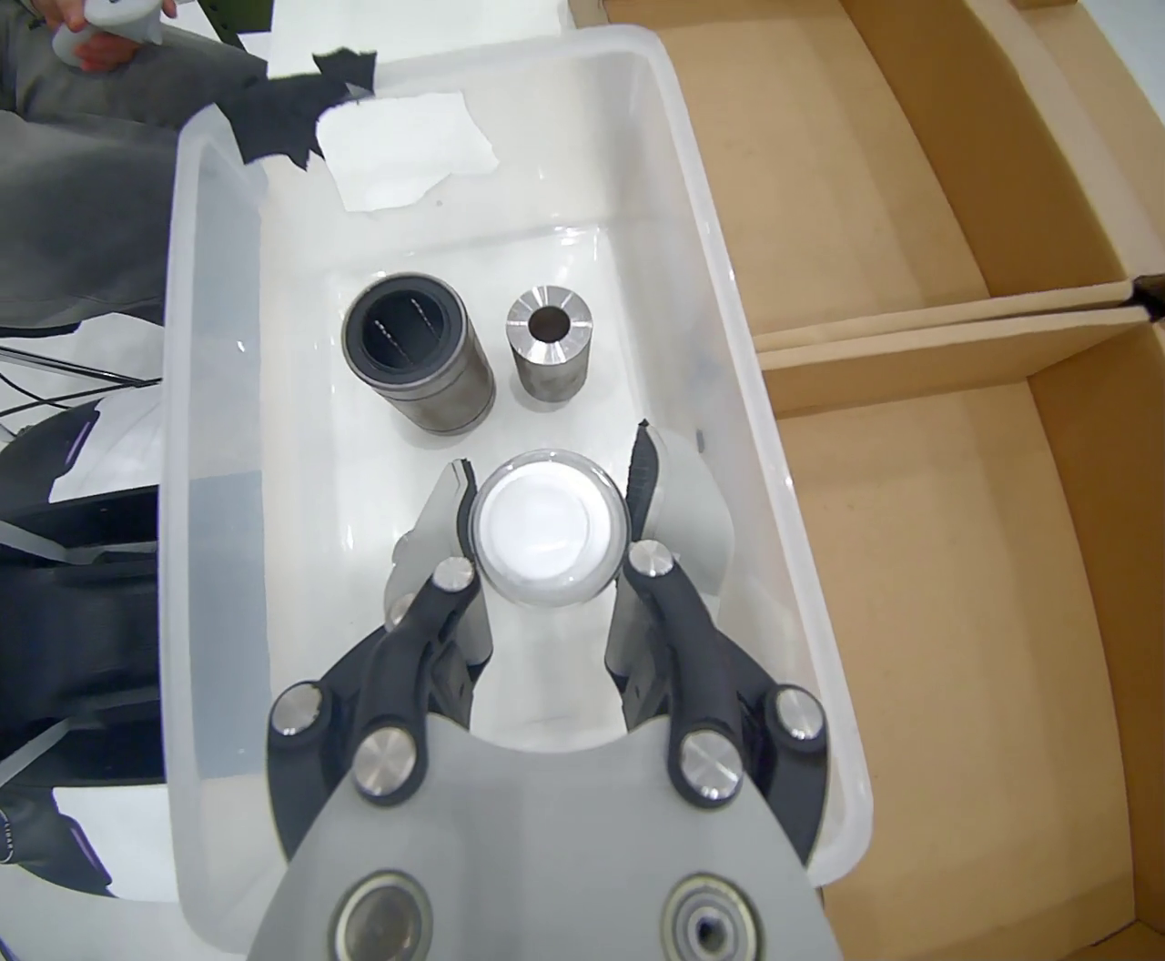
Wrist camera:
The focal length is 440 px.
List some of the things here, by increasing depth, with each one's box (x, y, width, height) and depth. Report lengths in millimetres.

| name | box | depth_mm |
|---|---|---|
| metal cylinder | [506, 286, 87, 116] | 198 |
| metal cylinder | [341, 274, 155, 160] | 206 |
| translucent plastic bin | [162, 27, 710, 923] | 229 |

